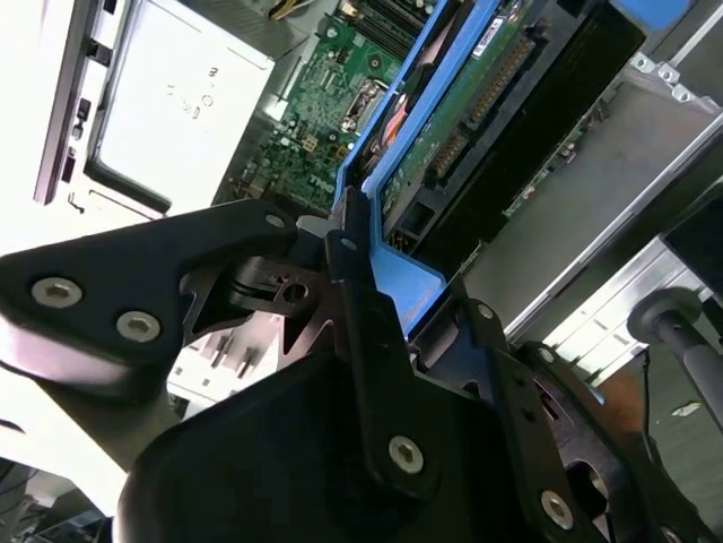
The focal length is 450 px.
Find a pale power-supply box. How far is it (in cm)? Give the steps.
Position in the image: (180, 102)
Endpoints: (114, 80), (239, 138)
Span in pixels = √((239 − 114)² + (138 − 80)²) = 138 px
Physical span ≈ 7.8 cm
Depth = focal length × physical span / span in pixels = 450 × 7.8 / 138 = 25.4 cm
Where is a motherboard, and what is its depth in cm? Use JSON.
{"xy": [328, 109], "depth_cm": 40.4}
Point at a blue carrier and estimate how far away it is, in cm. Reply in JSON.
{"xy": [402, 289], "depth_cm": 13.8}
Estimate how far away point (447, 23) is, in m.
0.186
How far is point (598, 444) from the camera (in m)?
0.100
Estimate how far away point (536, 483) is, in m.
0.074
